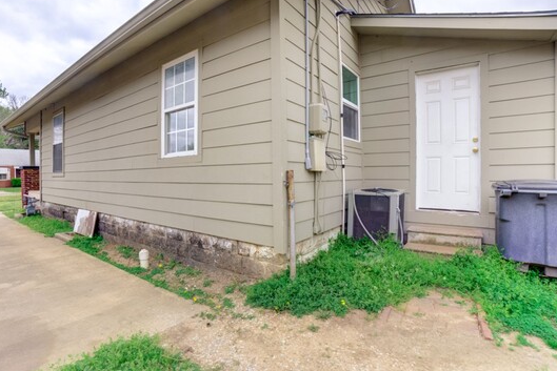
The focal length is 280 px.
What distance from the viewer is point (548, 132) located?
3.35 meters

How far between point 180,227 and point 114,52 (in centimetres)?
299

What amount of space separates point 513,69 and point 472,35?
2.10ft

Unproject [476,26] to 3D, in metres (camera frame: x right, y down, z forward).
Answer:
(2.30, -1.86, 3.36)

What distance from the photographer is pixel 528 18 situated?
313 centimetres

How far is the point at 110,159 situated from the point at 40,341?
3.85 meters

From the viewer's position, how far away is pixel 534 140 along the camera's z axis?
3423 mm

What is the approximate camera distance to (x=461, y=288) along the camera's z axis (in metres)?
2.70

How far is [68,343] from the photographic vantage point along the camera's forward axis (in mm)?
2100

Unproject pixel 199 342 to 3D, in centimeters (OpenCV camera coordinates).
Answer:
(-58, 115, 209)

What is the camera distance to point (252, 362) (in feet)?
6.08

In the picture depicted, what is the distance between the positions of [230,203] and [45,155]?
8.03m

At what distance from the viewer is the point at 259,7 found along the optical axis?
2.92 meters

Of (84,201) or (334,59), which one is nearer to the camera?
(334,59)

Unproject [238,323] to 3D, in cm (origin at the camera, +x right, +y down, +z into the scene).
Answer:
(-33, 113, 235)

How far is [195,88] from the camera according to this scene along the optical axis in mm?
3610

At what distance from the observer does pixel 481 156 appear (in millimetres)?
3685

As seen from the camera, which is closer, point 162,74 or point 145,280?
point 145,280

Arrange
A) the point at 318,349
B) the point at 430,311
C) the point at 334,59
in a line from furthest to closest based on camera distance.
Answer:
the point at 334,59
the point at 430,311
the point at 318,349

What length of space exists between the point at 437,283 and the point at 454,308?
389 mm

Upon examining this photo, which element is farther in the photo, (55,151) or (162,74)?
(55,151)

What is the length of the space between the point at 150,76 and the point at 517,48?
16.2ft

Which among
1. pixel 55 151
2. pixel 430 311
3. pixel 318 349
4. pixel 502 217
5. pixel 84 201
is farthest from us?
pixel 55 151
